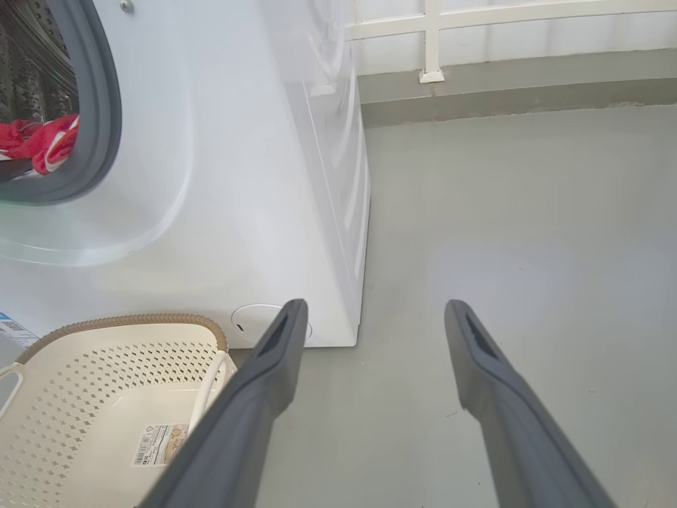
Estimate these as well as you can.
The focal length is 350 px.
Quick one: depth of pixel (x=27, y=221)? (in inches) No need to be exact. 15 inches
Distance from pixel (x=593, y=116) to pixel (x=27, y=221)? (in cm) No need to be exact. 102 centimetres
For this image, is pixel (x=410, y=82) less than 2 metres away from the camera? yes
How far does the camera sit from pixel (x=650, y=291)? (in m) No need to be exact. 0.44 metres
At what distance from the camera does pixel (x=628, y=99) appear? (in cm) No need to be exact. 74 centimetres
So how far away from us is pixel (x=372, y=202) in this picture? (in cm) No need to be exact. 67 centimetres
